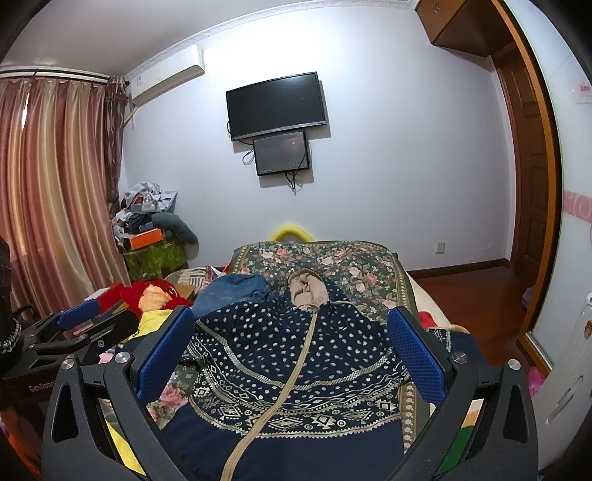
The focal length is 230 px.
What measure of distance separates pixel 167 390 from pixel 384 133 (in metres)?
1.833

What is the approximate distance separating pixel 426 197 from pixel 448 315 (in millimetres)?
898

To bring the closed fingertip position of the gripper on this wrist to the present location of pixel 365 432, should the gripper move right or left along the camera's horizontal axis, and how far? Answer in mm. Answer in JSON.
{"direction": "right", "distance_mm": 102}

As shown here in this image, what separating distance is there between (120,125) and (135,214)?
1.077 m

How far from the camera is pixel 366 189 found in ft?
5.235

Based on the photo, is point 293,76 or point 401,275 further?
point 293,76

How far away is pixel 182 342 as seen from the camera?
0.312 ft

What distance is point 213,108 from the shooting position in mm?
1576

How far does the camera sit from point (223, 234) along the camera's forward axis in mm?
1905

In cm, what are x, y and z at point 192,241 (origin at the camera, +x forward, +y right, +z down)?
(191.4, -85.8, -2.6)

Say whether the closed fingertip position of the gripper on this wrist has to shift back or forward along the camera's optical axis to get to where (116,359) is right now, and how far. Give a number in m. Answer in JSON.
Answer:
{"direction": "back", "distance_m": 0.067}

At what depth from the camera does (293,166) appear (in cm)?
156.3

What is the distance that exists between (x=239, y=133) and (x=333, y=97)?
0.753 m

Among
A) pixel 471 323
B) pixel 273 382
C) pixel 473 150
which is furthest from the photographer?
pixel 473 150

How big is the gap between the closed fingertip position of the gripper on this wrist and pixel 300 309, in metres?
0.514

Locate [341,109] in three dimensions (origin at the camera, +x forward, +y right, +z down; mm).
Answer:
(1433, 383, -991)

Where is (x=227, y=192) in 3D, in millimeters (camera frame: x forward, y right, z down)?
(1786, -501, -425)

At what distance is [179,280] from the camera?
1.271 m

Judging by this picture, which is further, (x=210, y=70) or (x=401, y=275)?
(x=210, y=70)

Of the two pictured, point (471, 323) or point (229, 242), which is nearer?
point (471, 323)

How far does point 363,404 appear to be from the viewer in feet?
0.923

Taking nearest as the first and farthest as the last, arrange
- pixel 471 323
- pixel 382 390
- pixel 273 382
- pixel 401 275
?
1. pixel 382 390
2. pixel 273 382
3. pixel 401 275
4. pixel 471 323

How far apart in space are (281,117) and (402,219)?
119.0 cm

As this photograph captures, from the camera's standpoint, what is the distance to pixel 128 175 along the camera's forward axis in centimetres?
190.4

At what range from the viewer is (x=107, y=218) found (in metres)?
1.564

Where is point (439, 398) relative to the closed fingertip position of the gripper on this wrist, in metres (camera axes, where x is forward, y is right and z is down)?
(-0.073, 0.054, 0.020)

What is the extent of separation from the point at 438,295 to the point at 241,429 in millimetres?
1669
